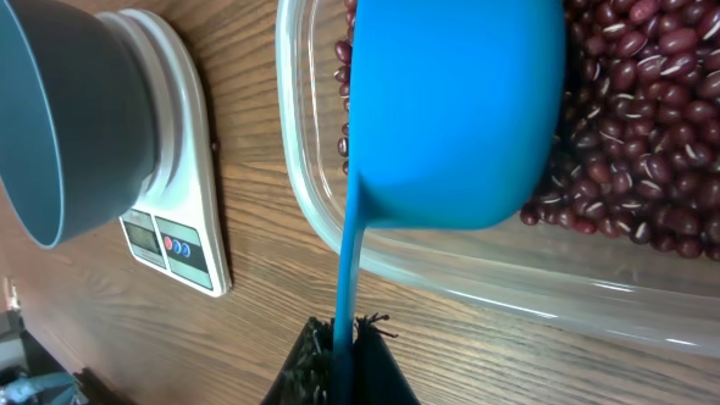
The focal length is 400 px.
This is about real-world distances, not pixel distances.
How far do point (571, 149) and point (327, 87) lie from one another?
0.085 m

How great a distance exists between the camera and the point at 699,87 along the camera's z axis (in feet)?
0.330

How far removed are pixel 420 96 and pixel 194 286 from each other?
0.299 m

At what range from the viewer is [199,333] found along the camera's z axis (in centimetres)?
37.6

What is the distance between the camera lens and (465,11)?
0.098 m

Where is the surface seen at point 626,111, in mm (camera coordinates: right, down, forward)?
(76, -26, 113)

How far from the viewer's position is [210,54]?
0.276 m

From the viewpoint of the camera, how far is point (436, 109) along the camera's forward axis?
98 mm

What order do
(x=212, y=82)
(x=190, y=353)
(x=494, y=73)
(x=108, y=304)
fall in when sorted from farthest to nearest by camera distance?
1. (x=108, y=304)
2. (x=190, y=353)
3. (x=212, y=82)
4. (x=494, y=73)

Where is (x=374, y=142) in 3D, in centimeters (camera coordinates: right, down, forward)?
(0.3, -1.5, 9.8)

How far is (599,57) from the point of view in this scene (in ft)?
0.389

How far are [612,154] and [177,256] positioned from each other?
32.2 cm

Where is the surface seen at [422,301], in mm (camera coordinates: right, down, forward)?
(34, 53, 213)

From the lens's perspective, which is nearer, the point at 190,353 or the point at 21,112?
the point at 21,112

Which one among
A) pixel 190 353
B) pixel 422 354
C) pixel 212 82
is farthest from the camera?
pixel 190 353

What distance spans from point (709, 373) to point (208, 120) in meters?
0.308

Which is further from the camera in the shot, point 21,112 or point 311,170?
point 21,112

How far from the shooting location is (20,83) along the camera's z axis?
296 mm

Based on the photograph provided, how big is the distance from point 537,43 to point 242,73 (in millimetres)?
209

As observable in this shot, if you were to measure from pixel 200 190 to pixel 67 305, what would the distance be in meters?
0.546

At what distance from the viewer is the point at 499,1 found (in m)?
0.097

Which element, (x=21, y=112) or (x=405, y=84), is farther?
(x=21, y=112)

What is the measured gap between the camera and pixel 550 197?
0.432ft
